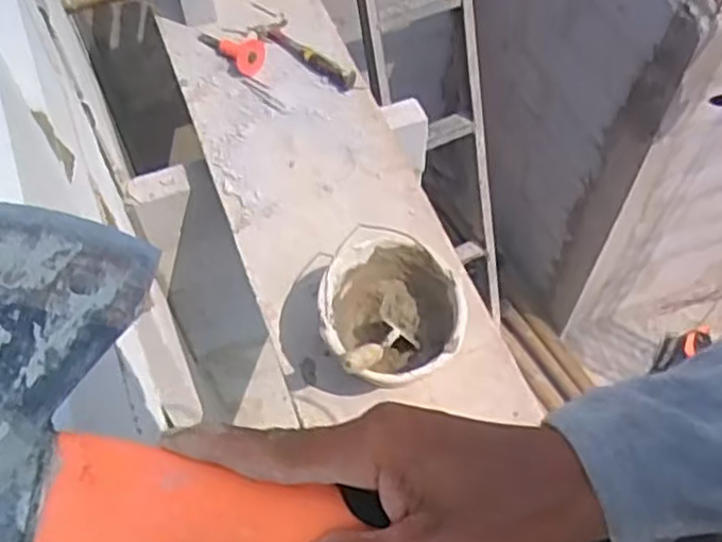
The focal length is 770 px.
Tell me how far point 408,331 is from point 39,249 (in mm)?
1092

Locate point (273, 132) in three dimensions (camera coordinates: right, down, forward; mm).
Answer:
(-189, -298, 1659)

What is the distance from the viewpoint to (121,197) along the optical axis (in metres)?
1.767

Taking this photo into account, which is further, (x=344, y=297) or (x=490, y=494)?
(x=344, y=297)

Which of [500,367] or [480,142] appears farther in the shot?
[480,142]

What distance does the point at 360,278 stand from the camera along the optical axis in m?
1.343

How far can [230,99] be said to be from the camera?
1743 millimetres

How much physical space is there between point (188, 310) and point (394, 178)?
92.2 cm

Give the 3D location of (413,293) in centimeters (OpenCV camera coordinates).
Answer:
(9.3, 4.0, 136.6)

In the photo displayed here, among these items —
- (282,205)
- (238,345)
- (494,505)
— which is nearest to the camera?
(494,505)

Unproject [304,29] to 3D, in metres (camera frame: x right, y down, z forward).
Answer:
(-0.138, -0.585, 1.867)

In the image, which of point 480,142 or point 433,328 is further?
point 480,142

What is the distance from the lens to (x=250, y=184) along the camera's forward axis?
1.590m

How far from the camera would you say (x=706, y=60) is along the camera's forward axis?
1.956 meters

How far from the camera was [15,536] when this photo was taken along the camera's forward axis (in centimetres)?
26.4

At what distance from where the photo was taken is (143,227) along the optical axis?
184.8 centimetres

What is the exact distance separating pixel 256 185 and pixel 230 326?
861 mm

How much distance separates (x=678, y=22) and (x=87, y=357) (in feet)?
6.594

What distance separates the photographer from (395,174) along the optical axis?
157.9 cm

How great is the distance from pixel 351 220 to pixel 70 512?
4.174 feet

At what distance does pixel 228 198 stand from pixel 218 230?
1.430 ft

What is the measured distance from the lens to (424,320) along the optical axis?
132.9cm

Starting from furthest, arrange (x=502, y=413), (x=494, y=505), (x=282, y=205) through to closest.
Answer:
(x=282, y=205) > (x=502, y=413) > (x=494, y=505)
